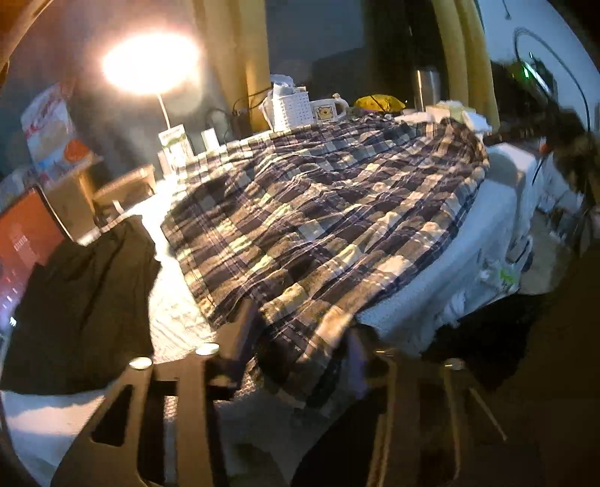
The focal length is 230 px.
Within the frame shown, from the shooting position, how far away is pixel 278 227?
180 millimetres

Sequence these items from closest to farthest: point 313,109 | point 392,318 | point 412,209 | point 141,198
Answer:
point 392,318, point 412,209, point 141,198, point 313,109

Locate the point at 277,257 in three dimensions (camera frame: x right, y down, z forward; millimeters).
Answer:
(-13, 7, 154)

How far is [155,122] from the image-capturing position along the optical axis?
0.419m

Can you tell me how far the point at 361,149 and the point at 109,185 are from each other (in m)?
0.539

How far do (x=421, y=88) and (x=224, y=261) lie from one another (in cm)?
63.2

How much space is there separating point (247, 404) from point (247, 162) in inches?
9.63

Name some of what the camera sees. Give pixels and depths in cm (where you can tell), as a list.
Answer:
- black cloth (75, 307)
- plaid pants (322, 201): 19.5 cm
- white-covered table (469, 270): 14.7 cm

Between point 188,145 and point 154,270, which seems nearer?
point 154,270

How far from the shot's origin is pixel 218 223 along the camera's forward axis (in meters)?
0.210

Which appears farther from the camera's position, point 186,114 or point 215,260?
point 186,114

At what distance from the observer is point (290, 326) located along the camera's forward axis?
0.109 meters

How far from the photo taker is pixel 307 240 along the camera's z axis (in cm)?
16.1

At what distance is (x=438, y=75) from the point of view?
1.281 ft

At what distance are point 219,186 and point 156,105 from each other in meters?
0.395

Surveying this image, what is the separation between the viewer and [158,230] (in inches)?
9.89

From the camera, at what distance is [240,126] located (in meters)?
0.511

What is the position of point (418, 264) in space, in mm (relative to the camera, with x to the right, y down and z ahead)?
(72, 10, 123)
